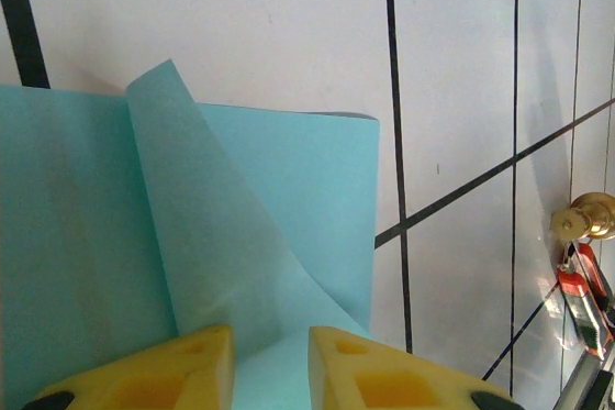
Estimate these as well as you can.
**Question:** How far ahead along the tool axis is the brass-coloured knob from the TCP?
A: 31.7 centimeters
B: 6.6 centimeters
C: 3.0 centimeters
D: 14.5 centimeters
**Answer:** D

**Question:** Which way to the brass-coloured knob from the tool tip, left or right?
A: right
B: left
**Answer:** A

